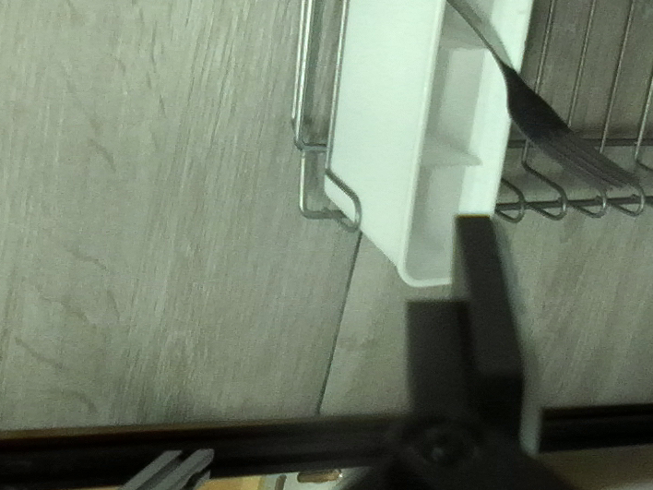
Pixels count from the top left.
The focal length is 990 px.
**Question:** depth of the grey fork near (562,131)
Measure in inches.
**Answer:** In this image, the depth of the grey fork near (562,131) is roughly 15.8 in.

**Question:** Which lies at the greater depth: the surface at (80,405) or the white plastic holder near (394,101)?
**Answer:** Measured from the camera, the farther of the surface at (80,405) and the white plastic holder near (394,101) is the surface at (80,405).

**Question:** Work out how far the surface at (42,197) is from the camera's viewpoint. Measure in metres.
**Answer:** The estimated depth of the surface at (42,197) from the camera is 0.463 m.

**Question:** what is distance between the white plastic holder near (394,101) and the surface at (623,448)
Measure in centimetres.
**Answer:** distance from the white plastic holder near (394,101) to the surface at (623,448) is roughly 38.5 cm

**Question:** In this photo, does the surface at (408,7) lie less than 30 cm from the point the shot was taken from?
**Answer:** no

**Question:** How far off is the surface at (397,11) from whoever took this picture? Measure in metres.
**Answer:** From the viewpoint of this photo, the surface at (397,11) is 0.415 m away.

